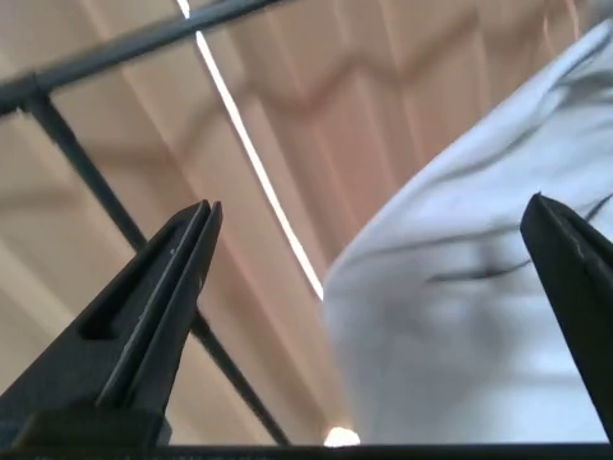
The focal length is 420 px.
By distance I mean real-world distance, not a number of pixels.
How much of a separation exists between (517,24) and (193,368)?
0.924 m

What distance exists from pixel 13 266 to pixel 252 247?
1.219 feet

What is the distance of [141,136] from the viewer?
0.656 metres

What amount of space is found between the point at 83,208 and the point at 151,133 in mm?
169

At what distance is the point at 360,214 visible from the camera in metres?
0.792

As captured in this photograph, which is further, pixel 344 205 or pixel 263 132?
pixel 344 205

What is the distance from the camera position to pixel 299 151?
685 mm

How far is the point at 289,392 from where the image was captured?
1054 mm

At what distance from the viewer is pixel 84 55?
0.402 metres

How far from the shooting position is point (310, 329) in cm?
91.8

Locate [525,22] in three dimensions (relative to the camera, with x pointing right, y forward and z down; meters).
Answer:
(0.356, 0.650, -0.338)

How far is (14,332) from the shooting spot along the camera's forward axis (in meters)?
0.792

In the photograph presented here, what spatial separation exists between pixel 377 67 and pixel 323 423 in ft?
3.194

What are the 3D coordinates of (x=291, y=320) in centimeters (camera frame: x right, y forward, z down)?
(-3.0, 90.1, 19.3)

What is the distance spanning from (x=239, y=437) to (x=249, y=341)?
0.359 m

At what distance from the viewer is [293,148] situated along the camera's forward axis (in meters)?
0.673

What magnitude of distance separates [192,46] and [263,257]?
381mm

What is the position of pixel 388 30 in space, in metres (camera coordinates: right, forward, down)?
(0.126, 0.630, -0.306)

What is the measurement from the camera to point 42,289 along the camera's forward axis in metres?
0.711

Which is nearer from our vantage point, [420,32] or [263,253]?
[420,32]
